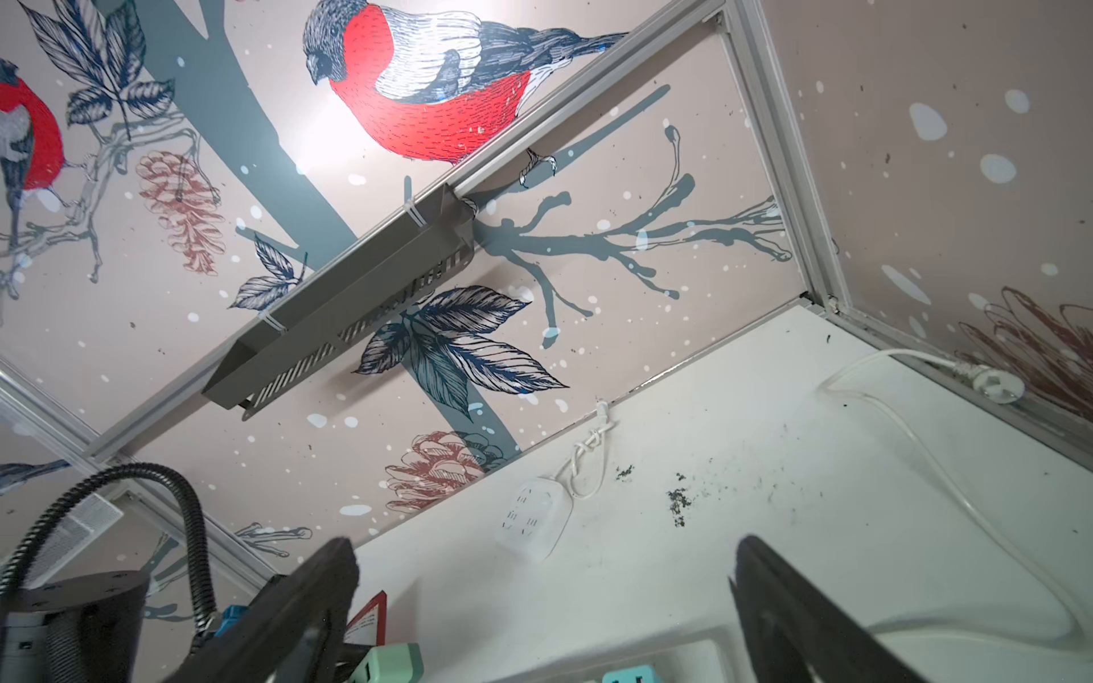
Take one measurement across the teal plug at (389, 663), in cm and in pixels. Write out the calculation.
Real size ~ 4.9 cm
Edge pixels: (360, 663), (422, 663)
Size in pixels = 422 - 360 = 62 px
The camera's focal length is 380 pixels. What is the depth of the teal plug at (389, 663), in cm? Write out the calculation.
Distance from the camera = focal length * real size / size in pixels = 380 * 4.9 / 62 = 30.0 cm
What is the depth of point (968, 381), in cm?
40.1
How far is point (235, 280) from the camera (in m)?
0.614
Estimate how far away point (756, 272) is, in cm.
61.2
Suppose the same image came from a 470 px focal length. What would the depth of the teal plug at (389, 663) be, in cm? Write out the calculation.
Distance from the camera = focal length * real size / size in pixels = 470 * 4.9 / 62 = 37.1 cm
